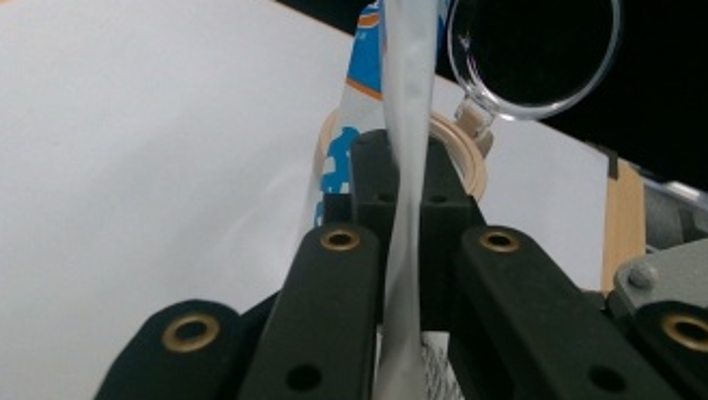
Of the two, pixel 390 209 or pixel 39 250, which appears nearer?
pixel 390 209

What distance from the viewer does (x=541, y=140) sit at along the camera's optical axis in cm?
41.5

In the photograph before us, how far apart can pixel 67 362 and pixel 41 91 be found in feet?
0.660

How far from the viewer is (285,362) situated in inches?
2.15

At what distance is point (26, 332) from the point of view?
21.6 cm

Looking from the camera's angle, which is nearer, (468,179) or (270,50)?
(468,179)

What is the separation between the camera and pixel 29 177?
27.1 centimetres

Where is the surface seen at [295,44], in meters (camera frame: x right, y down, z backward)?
(-0.054, -0.146, -0.431)

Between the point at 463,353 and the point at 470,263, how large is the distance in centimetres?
1.7

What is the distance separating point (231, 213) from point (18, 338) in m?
0.119

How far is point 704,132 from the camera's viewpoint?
3.553 ft

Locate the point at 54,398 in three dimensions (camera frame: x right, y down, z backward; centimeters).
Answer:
(-12.7, 8.4, -20.2)

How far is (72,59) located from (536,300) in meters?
0.388

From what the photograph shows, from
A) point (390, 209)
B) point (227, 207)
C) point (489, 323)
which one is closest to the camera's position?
point (489, 323)

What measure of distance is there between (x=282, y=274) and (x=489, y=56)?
0.160m

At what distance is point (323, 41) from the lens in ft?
1.460

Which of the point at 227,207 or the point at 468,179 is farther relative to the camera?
the point at 227,207

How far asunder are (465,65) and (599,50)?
0.061 metres

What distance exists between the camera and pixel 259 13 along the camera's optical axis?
1.483 feet

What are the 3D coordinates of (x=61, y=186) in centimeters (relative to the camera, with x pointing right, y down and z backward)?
(-17.0, -0.8, -27.2)

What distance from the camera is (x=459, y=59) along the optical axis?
0.231 m

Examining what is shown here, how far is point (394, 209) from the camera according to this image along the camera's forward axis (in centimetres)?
8.8

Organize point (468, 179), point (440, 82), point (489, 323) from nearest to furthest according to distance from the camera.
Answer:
point (489, 323) → point (468, 179) → point (440, 82)
